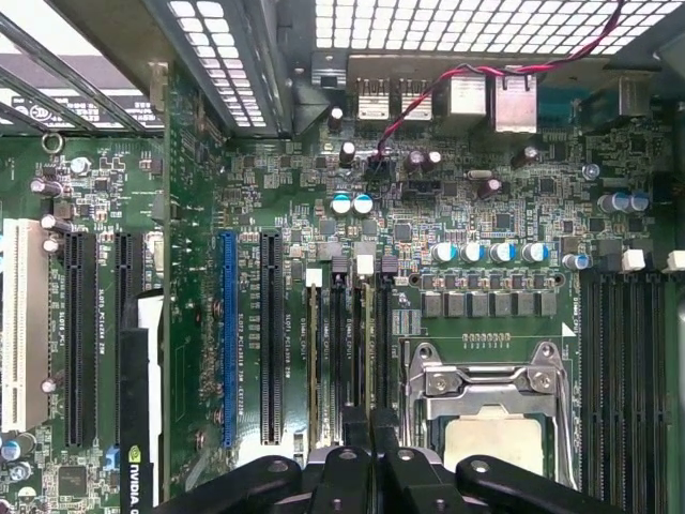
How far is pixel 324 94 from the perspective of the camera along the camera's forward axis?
0.177 m

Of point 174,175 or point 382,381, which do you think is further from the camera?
point 382,381

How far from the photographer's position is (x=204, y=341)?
0.483 feet

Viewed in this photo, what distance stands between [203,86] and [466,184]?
117mm

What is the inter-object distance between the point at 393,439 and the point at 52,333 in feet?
0.500

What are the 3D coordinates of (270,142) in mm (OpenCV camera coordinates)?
(-31, -54, 189)

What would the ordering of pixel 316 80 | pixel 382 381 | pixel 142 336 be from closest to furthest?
pixel 142 336, pixel 316 80, pixel 382 381

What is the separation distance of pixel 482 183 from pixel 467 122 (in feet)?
0.097

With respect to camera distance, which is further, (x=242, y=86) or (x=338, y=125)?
(x=338, y=125)

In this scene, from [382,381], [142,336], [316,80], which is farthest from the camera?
[382,381]

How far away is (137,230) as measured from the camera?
185 mm

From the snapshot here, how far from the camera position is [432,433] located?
18.5 centimetres

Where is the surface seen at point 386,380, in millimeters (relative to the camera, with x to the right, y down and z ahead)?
(20, 51, 185)

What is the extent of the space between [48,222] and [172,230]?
0.298 feet

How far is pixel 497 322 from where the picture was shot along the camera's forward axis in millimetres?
191

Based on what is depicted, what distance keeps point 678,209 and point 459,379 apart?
12.9 centimetres

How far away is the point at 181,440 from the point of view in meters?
0.124

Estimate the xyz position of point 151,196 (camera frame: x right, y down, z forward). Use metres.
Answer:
(-0.083, -0.029, 0.186)

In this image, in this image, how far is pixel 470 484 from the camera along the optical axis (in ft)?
0.342

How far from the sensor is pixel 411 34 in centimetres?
14.3

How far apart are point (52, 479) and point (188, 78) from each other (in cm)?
17.7

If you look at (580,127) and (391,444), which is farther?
(580,127)

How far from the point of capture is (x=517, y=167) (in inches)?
7.54
